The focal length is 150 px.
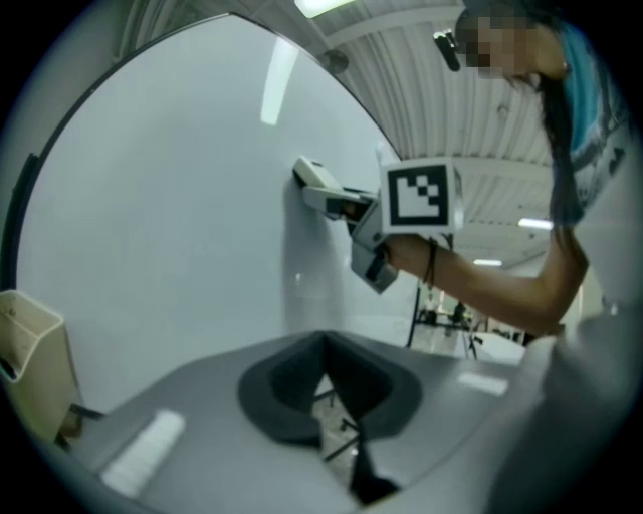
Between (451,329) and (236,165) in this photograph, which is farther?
(451,329)

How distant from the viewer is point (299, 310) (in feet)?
0.789

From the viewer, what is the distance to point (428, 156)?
1.584 meters

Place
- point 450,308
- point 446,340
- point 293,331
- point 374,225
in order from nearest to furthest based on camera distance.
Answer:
point 374,225 < point 293,331 < point 446,340 < point 450,308

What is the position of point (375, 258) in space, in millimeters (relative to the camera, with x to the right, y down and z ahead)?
(65, 3, 186)

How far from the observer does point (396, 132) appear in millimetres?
1400

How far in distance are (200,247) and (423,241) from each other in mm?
263

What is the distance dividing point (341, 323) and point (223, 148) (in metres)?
0.374

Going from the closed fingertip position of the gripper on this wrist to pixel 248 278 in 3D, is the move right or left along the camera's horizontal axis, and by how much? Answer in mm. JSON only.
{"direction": "left", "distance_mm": 108}

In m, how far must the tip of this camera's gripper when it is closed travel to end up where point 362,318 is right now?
0.289

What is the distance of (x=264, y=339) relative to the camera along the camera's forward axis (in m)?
0.199

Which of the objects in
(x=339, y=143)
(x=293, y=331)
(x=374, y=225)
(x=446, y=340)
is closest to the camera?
(x=374, y=225)

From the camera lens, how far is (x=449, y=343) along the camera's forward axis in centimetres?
294.2

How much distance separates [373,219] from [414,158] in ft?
7.766

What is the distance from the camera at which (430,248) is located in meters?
0.156

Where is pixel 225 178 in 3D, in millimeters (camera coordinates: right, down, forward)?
(-129, -103, 166)

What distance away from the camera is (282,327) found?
219 mm

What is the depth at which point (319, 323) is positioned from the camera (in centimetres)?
26.8

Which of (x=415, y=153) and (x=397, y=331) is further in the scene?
(x=415, y=153)

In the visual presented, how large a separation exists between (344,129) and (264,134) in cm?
24.4

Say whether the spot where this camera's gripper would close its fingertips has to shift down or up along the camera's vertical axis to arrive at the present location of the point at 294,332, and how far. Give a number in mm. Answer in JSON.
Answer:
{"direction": "down", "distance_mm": 73}

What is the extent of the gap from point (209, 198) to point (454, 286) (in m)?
0.324

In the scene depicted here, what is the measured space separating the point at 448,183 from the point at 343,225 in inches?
8.93

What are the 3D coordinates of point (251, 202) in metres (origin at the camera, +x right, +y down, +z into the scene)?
(-0.099, -0.075, 0.191)

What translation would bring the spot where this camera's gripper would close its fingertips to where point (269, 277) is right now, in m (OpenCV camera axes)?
(-0.085, -0.023, 0.099)

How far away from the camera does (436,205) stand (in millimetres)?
106
